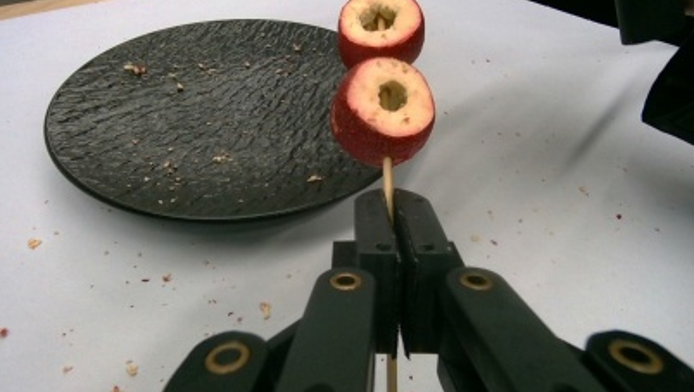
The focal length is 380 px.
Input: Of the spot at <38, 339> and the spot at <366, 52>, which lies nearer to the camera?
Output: The spot at <366, 52> is closer.
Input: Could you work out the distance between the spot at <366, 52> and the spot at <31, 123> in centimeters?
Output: The distance is about 23.3 centimeters.
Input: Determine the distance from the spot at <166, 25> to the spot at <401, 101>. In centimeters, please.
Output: Looks like 31.7 centimeters.
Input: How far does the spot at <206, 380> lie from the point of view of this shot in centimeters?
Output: Looks like 5.2 centimeters.
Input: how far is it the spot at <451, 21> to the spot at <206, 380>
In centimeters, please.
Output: Best guess: 41.3 centimeters.
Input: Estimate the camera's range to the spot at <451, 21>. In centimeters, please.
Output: About 38.6 centimeters.
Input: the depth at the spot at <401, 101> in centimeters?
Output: The depth is 9.1 centimeters.
